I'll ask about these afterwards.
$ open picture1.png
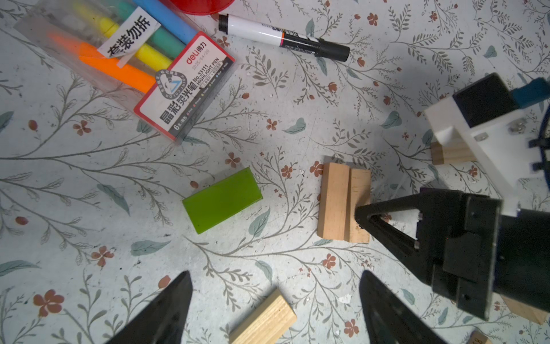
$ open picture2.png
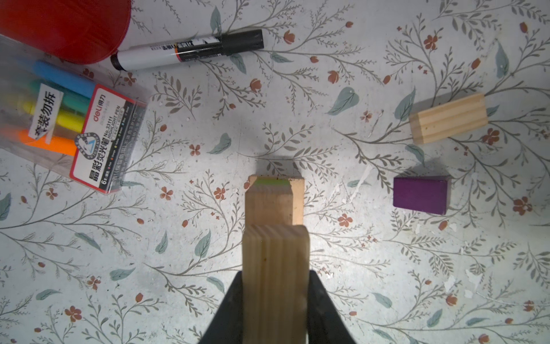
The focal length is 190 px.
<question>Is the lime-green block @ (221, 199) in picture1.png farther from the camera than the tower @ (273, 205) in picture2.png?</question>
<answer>Yes</answer>
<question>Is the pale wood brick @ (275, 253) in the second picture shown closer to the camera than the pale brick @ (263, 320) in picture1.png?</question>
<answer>Yes</answer>
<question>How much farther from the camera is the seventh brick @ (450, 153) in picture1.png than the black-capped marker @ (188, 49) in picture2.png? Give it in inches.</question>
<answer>2.8 inches</answer>
